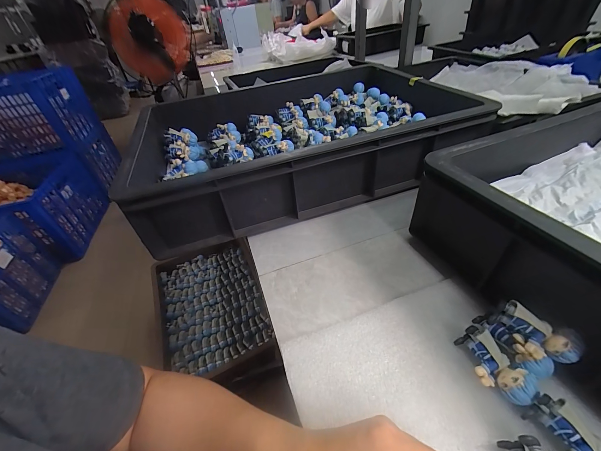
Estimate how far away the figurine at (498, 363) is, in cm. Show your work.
Edges: (463, 335), (532, 403)
Actual size ≈ 8.6 cm
Size in pixels = √((532 - 463)² + (403 - 335)²) = 97 px
Focal length ≈ 260 px
Distance = focal length · actual size / size in pixels = 260 · 8.6 / 97 = 23.1 cm
